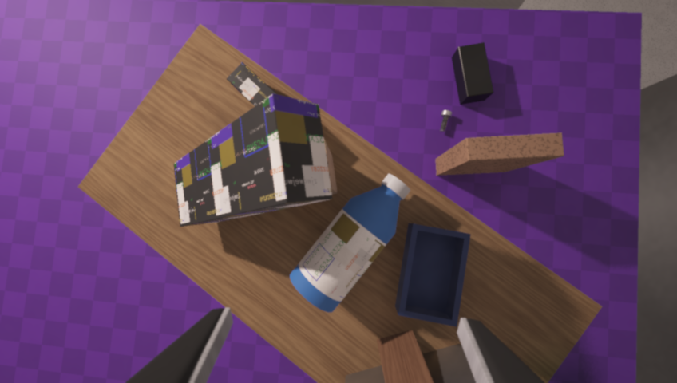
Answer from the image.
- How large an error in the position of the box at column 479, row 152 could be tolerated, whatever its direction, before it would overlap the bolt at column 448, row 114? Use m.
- ~0.030m.
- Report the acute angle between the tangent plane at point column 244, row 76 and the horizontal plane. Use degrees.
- ~0°.
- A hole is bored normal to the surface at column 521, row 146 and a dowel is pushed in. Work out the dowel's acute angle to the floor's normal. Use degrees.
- ~0°.
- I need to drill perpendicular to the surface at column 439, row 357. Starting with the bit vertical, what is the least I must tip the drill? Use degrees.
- ~90°.
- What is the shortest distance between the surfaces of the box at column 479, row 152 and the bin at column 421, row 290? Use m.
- ~0.061m.
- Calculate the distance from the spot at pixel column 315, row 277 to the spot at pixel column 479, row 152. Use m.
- ~0.188m.
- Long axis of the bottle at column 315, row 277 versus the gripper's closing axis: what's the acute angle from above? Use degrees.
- ~53°.
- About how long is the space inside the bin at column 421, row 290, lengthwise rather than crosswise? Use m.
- ~0.086m.
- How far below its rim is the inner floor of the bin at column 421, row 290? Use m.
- ~0.023m.
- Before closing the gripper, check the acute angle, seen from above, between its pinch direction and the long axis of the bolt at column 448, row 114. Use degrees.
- ~77°.
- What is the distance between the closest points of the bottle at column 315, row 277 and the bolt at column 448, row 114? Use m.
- ~0.082m.
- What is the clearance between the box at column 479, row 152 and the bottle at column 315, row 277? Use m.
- ~0.041m.
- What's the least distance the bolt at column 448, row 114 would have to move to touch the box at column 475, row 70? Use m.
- ~0.016m.
